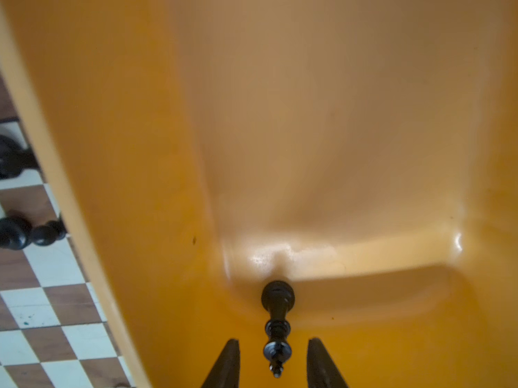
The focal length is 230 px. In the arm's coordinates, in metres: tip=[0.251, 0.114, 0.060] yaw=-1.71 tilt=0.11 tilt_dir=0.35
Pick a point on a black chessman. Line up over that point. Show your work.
Black chessman: pixel (11, 232)
Where the gripper would land: (273, 309)
Offset right in the image ≈ -0.124 m
Offset up in the image ≈ 0.037 m
Image right, in the arm's axes = (cos(yaw), sin(yaw)) = (cos(-1.71), sin(-1.71)) = (-0.139, -0.990)
Image up, in the arm's axes = (-sin(yaw), cos(yaw)) = (0.990, -0.139)
Move = offset right × image right + offset up × image up = -0.124 × (-0.139, -0.990) + 0.037 × (0.990, -0.139) = (0.054, 0.118) m
Target = tip + move = (0.251, 0.114) + (0.054, 0.118) = (0.305, 0.232) m
Length of the move = √(0.054² + 0.118²) = 0.130 m
Lined up to begin with (within 0.02 m)? 0.130 ≥ 0.02, so no
